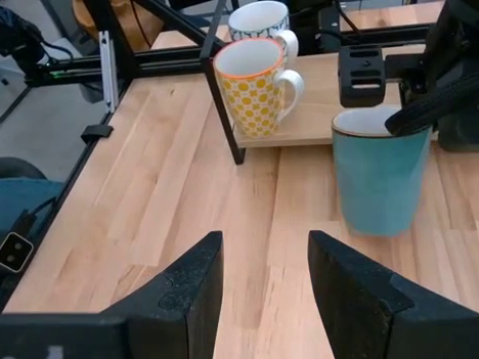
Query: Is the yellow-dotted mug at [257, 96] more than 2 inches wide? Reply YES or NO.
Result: YES
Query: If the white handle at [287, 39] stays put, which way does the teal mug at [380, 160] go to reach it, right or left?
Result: left
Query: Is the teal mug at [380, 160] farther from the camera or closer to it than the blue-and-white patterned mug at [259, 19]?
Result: closer
